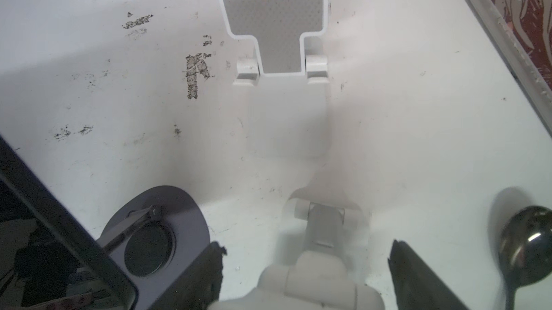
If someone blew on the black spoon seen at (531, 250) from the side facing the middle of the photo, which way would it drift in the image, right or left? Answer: right
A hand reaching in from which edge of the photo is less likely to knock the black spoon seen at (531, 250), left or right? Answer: left
